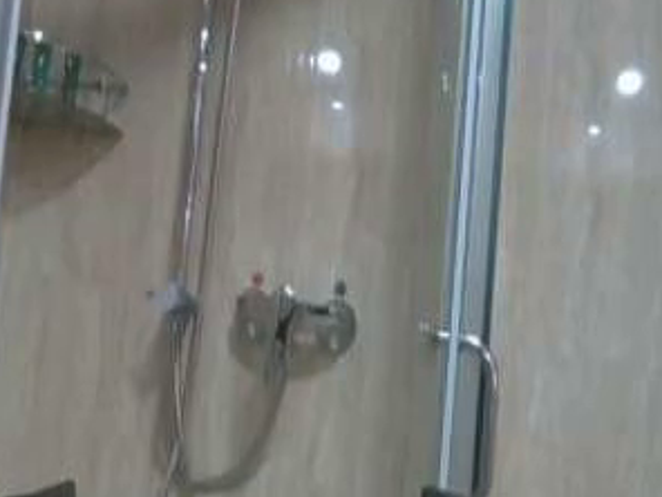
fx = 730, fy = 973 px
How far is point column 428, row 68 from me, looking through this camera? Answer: 1231 millimetres
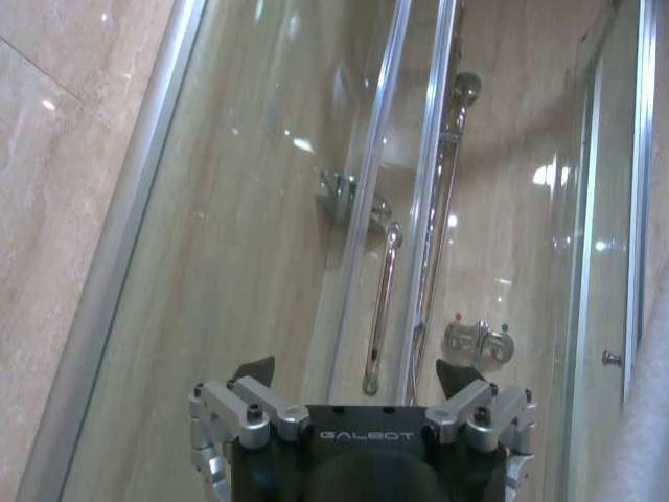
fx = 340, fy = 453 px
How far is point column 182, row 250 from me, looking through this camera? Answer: 610 millimetres
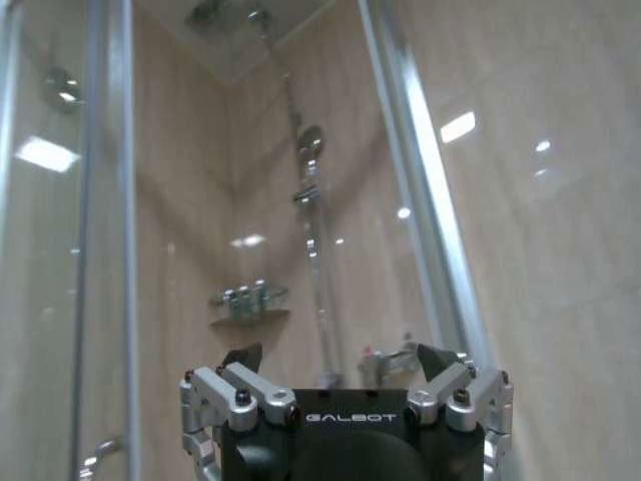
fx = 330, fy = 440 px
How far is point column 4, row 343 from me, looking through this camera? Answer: 661 millimetres
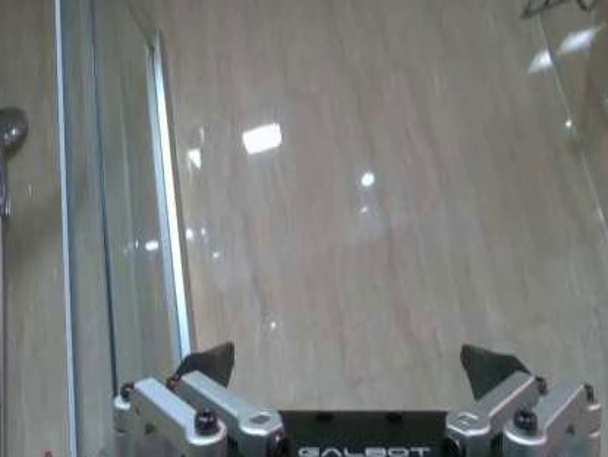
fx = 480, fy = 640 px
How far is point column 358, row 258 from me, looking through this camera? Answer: 1105 millimetres
